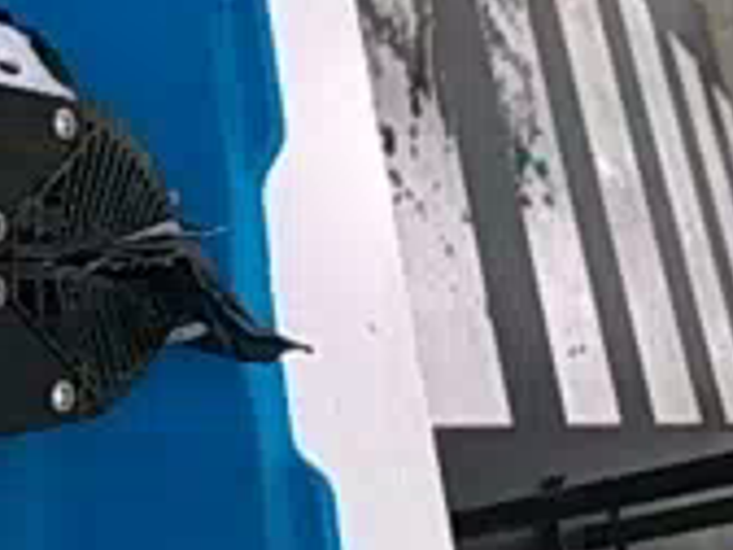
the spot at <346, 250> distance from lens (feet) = 1.3
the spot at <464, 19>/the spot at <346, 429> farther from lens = spot at <464, 19>
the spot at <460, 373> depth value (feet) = 6.7
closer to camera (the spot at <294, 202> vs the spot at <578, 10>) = spot at <294, 202>
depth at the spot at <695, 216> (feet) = 14.4
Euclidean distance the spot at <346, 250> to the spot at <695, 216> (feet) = 14.1
